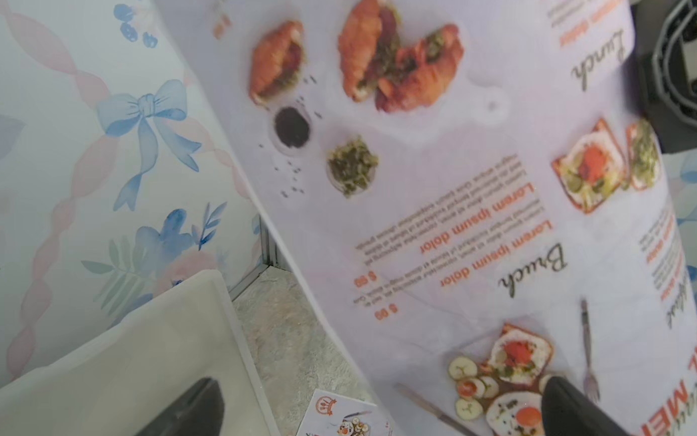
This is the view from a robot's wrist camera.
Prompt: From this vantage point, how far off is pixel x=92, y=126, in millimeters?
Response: I'd estimate 471 mm.

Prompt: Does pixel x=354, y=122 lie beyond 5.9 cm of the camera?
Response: Yes.

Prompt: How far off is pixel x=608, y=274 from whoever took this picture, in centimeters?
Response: Looks like 10.7 cm.

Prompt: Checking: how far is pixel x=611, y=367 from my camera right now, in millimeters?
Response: Around 113 mm.

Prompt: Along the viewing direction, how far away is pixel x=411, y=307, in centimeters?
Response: About 11.2 cm.

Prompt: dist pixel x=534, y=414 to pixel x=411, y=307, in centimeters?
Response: Around 6.0 cm.

